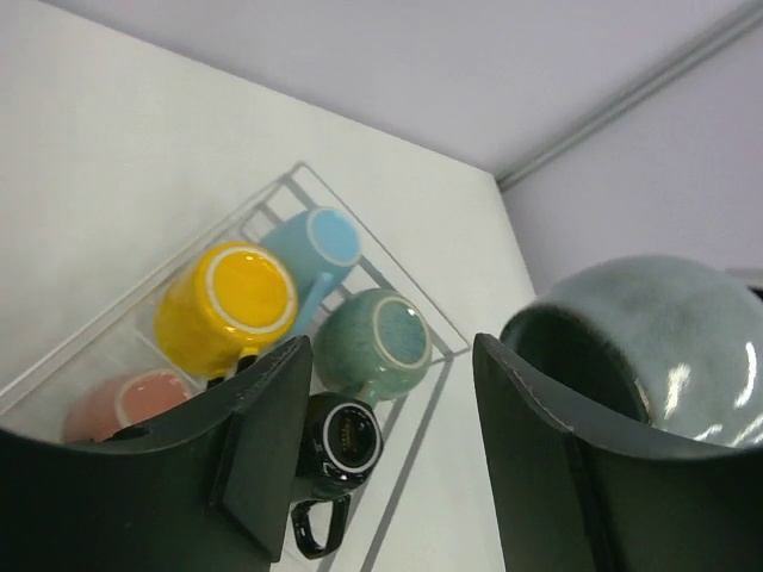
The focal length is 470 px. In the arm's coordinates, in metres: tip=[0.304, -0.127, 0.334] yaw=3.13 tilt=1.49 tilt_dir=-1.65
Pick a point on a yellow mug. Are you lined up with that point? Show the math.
Yellow mug: pixel (231, 304)
Spot straight below the gripper: (133, 489)
Error right in the image ≈ 0.002 m
Error up in the image ≈ 0.104 m
Image right, in the arm's axes = (cos(yaw), sin(yaw)) = (cos(3.13), sin(3.13)) = (-1.000, 0.012)
Image up, in the arm's axes = (-sin(yaw), cos(yaw)) = (-0.012, -1.000)
Move = error right × image right + error up × image up = 0.002 × (-1.000, 0.012) + 0.104 × (-0.012, -1.000) = (-0.003, -0.104) m
Goal = tip + move = (0.304, -0.127) + (-0.003, -0.104) = (0.301, -0.231) m
Distance to move = √((-0.003)² + (-0.104)²) = 0.104 m
Lined up (within 0.02 m)? 0.104 ≥ 0.02, so no
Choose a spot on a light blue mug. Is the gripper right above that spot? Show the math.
Light blue mug: pixel (316, 243)
Spot straight below the gripper: (133, 489)
Error right in the image ≈ 0.052 m
Error up in the image ≈ 0.172 m
Image right, in the arm's axes = (cos(yaw), sin(yaw)) = (cos(3.13), sin(3.13)) = (-1.000, 0.012)
Image up, in the arm's axes = (-sin(yaw), cos(yaw)) = (-0.012, -1.000)
Move = error right × image right + error up × image up = 0.052 × (-1.000, 0.012) + 0.172 × (-0.012, -1.000) = (-0.054, -0.171) m
Goal = tip + move = (0.304, -0.127) + (-0.054, -0.171) = (0.250, -0.298) m
Distance to move = √((-0.054)² + (-0.171)²) = 0.179 m
Lined up (within 0.02 m)? 0.179 ≥ 0.02, so no
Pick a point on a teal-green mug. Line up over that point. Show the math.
Teal-green mug: pixel (372, 348)
Spot straight below the gripper: (133, 489)
Error right in the image ≈ 0.131 m
Error up in the image ≈ 0.113 m
Image right, in the arm's axes = (cos(yaw), sin(yaw)) = (cos(3.13), sin(3.13)) = (-1.000, 0.012)
Image up, in the arm's axes = (-sin(yaw), cos(yaw)) = (-0.012, -1.000)
Move = error right × image right + error up × image up = 0.131 × (-1.000, 0.012) + 0.113 × (-0.012, -1.000) = (-0.132, -0.111) m
Goal = tip + move = (0.304, -0.127) + (-0.132, -0.111) = (0.172, -0.238) m
Distance to move = √((-0.132)² + (-0.111)²) = 0.172 m
Lined up before moving (within 0.02 m)? 0.172 ≥ 0.02, so no
